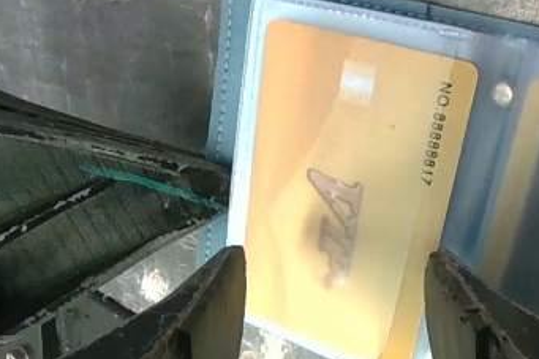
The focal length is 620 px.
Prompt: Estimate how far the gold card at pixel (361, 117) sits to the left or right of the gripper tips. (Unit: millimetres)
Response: 7 to the right

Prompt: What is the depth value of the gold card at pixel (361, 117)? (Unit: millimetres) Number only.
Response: 150

